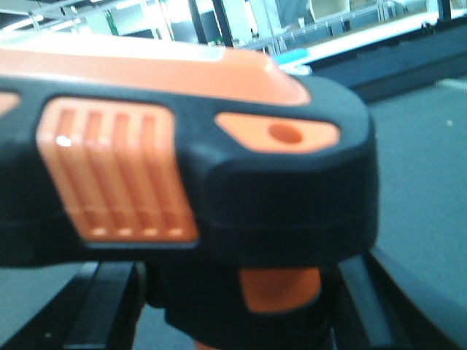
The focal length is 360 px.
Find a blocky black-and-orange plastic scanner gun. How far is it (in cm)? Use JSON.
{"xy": [217, 169], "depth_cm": 5.1}
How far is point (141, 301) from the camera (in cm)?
9.4
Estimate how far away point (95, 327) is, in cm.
7.1
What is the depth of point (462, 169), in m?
0.391
